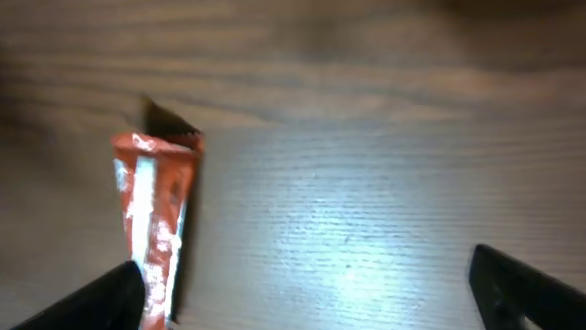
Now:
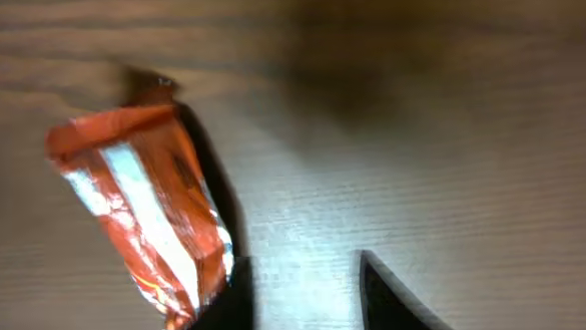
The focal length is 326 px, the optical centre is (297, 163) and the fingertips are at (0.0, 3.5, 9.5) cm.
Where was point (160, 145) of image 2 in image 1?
[172, 172]
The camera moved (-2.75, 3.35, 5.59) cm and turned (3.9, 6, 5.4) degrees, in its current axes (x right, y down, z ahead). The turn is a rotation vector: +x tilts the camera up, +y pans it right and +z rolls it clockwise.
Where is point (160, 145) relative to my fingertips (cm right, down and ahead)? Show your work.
Match in image 1: (172, 172)
Lens distortion: small
With the camera's turn undone = (172, 172) rotated by (-3.9, -6, -5.4) degrees = (133, 209)
Parallax in y = 209 - 145 = 64 px
Pixels from centre = 209 - 163 = 46 px
Depth = (focal length × move down - pixels from centre × move ahead) / parallax = (326 × 3.35 - 46 × 5.59) / 64 = (1092.1 - 257.14) / 64 = 834.96 / 64 = 13.0 cm
Right of the camera = (x - centre x) × depth / focal length = (160 - 297) × 13.0 / 326 = -5.5 cm
Down from the camera = (y - centre y) × depth / focal length = (145 - 163) × 13.0 / 326 = -0.7 cm
Offset = (right, down, depth) - fingertips = (-5.5, -0.7, 13.0) - (0.0, 3.5, 9.5) = (-5.5, -4.2, 3.5) cm
If I closed now, would that point be between the fingertips? no
